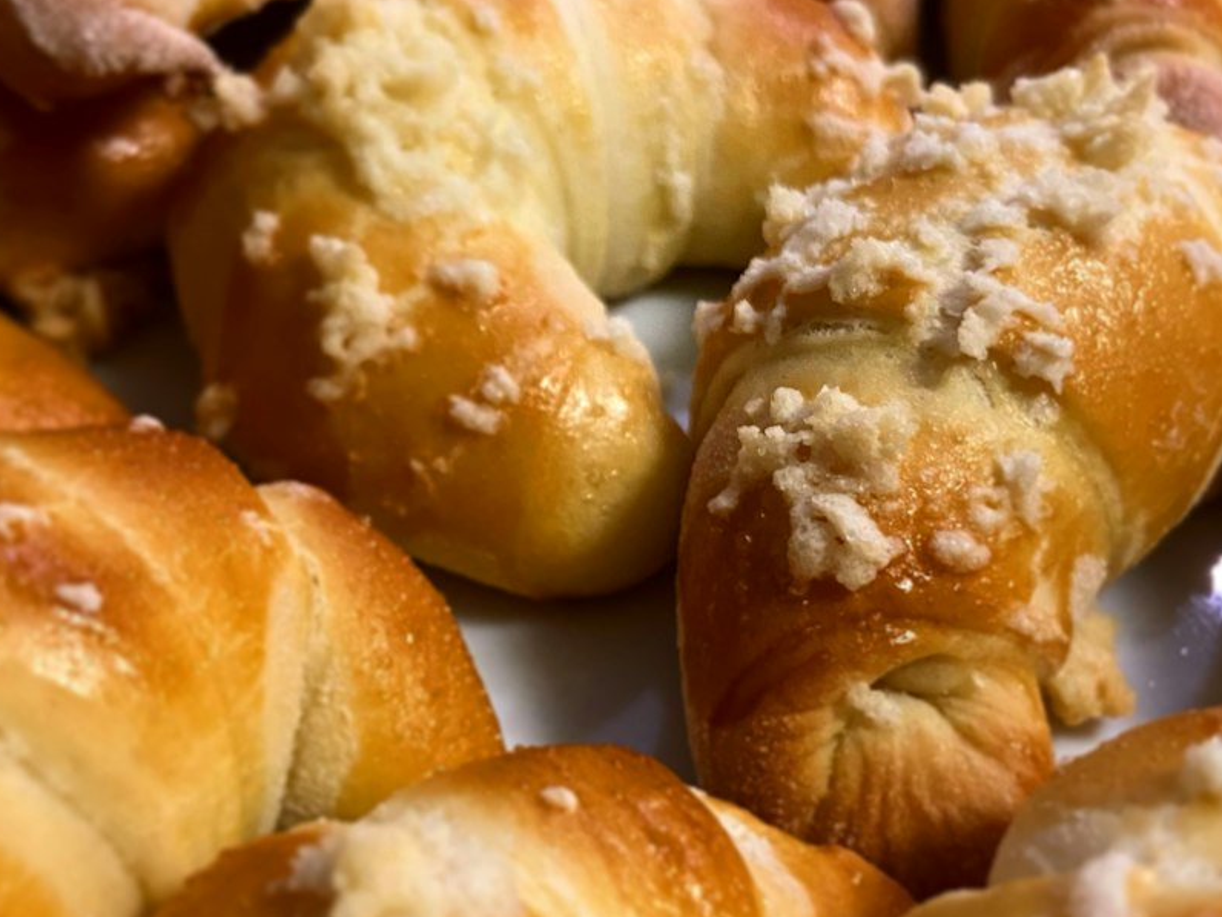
Tell me the distance from the camera to the sugar crumb topping near column 424, row 903. Answer in a sentence.
The depth of the sugar crumb topping near column 424, row 903 is 212mm.

Give the depth of the curved roll end near column 889, row 762 relative to the camera. Answer in a sentence.
The distance from the camera to the curved roll end near column 889, row 762 is 264mm.

Roughly how long would you say the curved roll end near column 889, row 762 is? Answer in a sentence.
In real life, the curved roll end near column 889, row 762 is about 37mm long.

Could you work out the distance between the sugar crumb topping near column 424, row 903 and the baked bread roll near column 496, row 235? Answer in a sentence.
Going straight from the sugar crumb topping near column 424, row 903 to the baked bread roll near column 496, row 235 covers 111mm.

